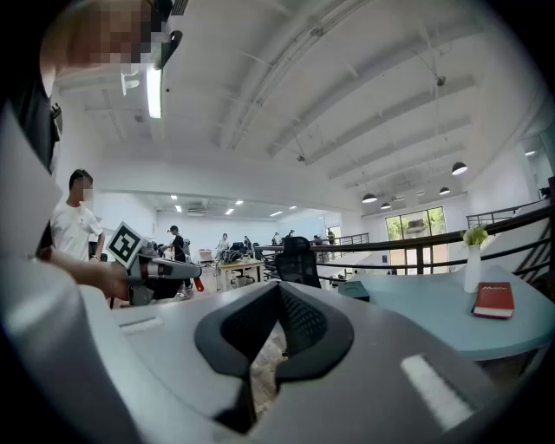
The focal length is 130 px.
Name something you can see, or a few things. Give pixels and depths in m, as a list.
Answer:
- box (354, 291): 0.604 m

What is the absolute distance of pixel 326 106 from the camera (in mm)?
2023

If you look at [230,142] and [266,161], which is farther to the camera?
[266,161]

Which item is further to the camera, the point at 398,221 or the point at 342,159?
the point at 398,221

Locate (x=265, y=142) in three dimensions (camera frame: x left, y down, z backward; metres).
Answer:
(0.378, -2.009, -3.141)

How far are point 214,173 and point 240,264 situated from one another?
6.963ft

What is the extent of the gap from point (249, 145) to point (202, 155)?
1.207m

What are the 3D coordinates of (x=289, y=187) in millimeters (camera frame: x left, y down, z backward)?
(-278, -976, -3986)

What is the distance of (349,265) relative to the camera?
130.1cm

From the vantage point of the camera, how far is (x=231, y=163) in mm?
3041

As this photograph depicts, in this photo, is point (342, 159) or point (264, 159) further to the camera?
point (342, 159)

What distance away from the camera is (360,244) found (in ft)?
3.868

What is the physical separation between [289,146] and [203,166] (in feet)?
7.529

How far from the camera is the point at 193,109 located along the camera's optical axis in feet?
5.883

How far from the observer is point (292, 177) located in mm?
4141

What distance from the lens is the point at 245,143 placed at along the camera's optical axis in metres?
3.013

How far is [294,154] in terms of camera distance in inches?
147.59

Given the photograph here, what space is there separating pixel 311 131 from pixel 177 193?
3.487m
